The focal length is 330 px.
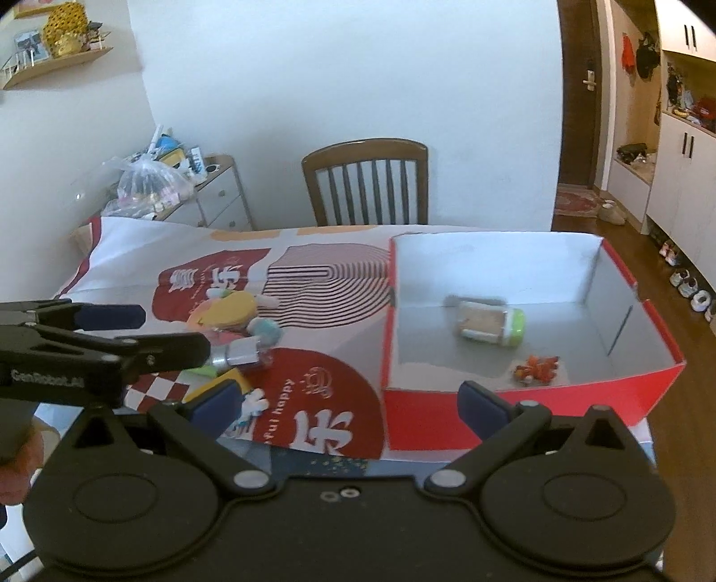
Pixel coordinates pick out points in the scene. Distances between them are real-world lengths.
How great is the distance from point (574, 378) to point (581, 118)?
2.880 meters

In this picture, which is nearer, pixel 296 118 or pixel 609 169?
pixel 296 118

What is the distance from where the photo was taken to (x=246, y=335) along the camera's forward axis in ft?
1.395

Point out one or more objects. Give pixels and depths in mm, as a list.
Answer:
- box (627, 390): 195 mm
- jar (490, 327): 345 mm

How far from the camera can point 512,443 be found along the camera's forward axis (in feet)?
0.218

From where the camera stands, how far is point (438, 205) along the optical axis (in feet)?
4.030

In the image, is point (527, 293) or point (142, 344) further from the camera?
point (527, 293)

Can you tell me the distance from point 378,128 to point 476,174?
40.1 cm

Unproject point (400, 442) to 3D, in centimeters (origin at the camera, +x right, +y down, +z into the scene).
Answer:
(4.4, 12.1, 27.7)

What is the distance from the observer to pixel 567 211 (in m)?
2.058

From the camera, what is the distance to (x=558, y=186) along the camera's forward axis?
2331 millimetres

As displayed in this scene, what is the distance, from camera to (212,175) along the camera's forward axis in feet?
3.562

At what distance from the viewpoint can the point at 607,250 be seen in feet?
1.025

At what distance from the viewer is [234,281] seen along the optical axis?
54.2cm

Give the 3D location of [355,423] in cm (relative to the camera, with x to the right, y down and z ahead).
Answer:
(0.5, 11.8, 32.2)

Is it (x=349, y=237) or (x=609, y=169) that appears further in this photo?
(x=609, y=169)

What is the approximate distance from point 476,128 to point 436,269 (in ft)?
2.979

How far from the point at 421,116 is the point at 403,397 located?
1.091 metres
